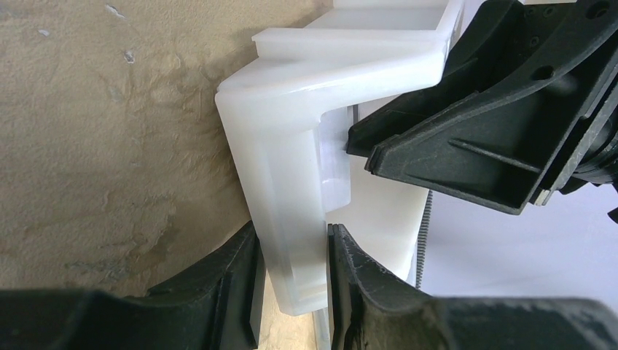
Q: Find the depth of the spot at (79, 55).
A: 90 millimeters.
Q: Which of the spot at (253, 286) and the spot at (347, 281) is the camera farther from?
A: The spot at (253, 286).
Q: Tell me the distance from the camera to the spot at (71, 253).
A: 92 millimeters.
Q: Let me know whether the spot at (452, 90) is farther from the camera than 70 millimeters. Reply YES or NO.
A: YES.
